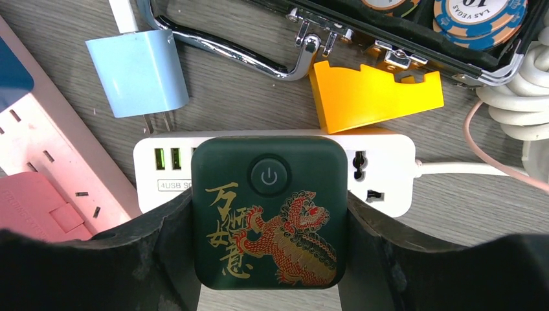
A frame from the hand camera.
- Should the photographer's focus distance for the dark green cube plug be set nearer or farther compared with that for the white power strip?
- nearer
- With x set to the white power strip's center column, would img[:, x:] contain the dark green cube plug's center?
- no
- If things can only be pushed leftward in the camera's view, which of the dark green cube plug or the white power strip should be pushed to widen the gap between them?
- the dark green cube plug
